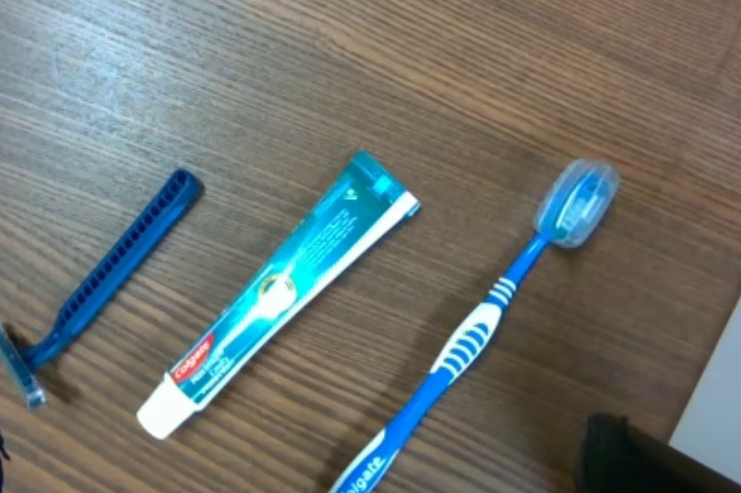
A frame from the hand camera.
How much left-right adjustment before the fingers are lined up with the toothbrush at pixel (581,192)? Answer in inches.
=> 4.5 to the right
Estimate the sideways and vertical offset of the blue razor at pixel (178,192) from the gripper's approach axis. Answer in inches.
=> 1.9 to the left, 0.9 down
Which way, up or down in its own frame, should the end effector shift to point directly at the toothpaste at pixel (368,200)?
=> down
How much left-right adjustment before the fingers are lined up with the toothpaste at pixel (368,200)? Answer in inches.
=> 1.3 to the right
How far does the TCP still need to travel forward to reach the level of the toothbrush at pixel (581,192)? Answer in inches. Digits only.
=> 5.9
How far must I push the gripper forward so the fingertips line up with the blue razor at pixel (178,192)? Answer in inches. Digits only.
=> 6.4
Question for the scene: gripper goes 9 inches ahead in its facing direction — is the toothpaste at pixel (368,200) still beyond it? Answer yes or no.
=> no
